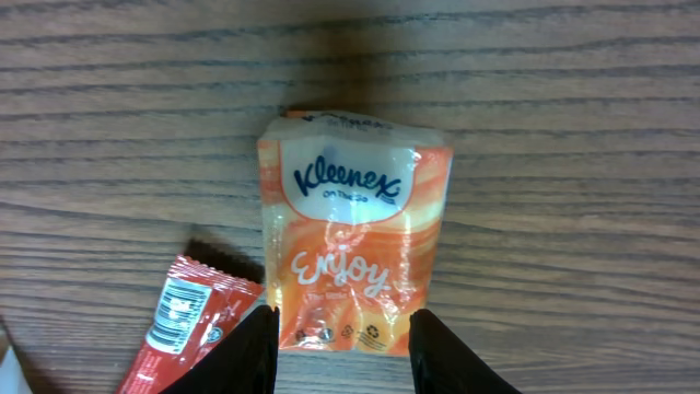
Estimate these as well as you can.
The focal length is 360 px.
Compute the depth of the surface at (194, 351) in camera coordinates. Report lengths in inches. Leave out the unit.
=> 5.4
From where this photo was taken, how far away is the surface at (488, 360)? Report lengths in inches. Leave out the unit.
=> 6.2
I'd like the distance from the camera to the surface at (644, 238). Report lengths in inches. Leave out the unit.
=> 5.2
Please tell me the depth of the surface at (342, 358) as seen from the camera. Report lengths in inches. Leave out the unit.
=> 6.1
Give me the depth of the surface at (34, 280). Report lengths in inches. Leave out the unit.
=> 5.3
